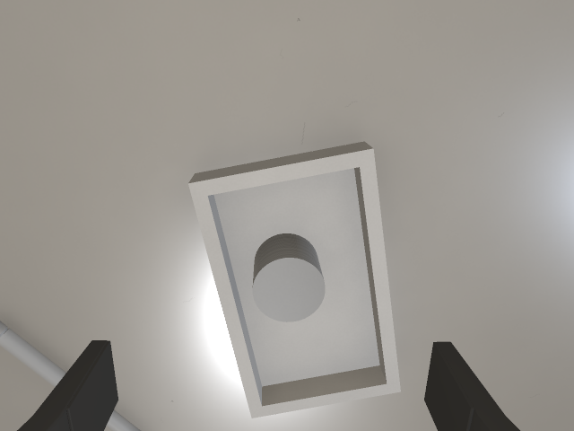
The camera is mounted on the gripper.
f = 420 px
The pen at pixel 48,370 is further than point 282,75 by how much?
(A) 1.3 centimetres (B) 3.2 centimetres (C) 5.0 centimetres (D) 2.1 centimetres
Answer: B
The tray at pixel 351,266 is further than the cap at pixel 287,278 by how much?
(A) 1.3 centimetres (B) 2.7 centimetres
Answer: B
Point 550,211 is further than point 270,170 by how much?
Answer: 2.8 centimetres
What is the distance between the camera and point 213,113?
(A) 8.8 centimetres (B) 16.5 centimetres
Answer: B
